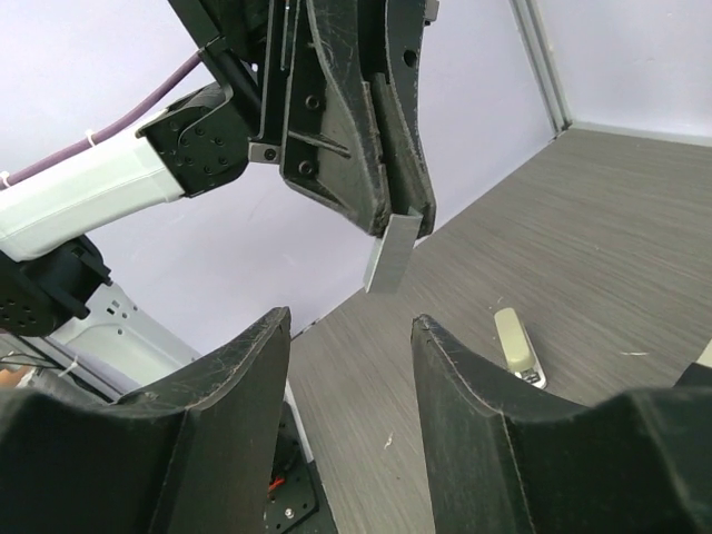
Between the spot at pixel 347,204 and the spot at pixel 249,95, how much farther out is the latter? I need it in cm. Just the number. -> 10.0
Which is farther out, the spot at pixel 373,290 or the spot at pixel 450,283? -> spot at pixel 450,283
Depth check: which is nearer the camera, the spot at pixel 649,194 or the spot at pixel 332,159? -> spot at pixel 332,159
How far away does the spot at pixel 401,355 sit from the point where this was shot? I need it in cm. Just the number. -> 62.9
